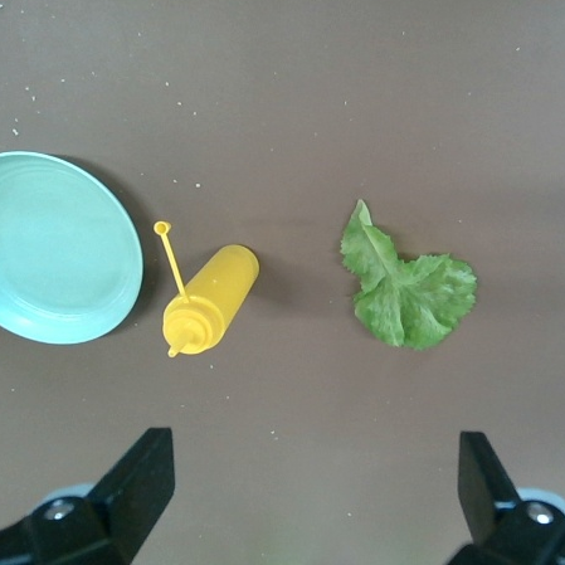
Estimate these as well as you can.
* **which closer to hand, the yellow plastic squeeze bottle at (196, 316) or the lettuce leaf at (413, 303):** the yellow plastic squeeze bottle
